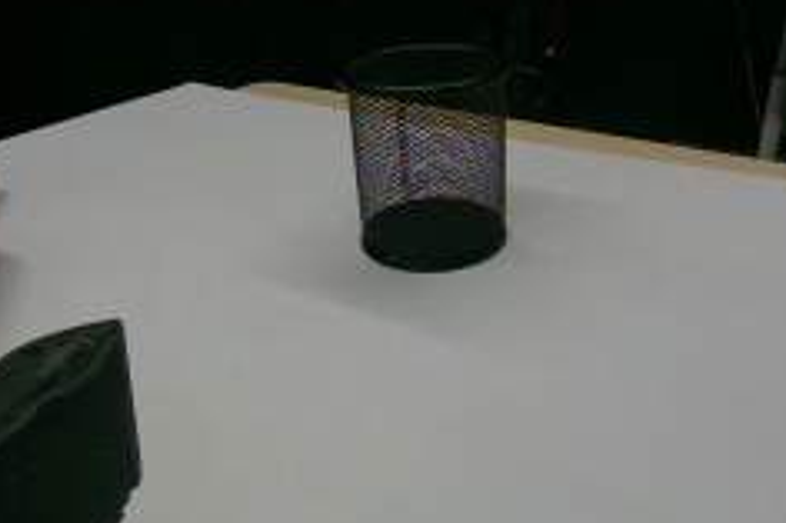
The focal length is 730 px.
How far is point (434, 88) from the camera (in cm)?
33.0
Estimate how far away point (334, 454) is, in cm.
26.9
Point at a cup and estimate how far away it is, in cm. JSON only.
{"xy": [431, 154], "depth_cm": 34.9}
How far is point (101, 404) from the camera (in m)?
0.075
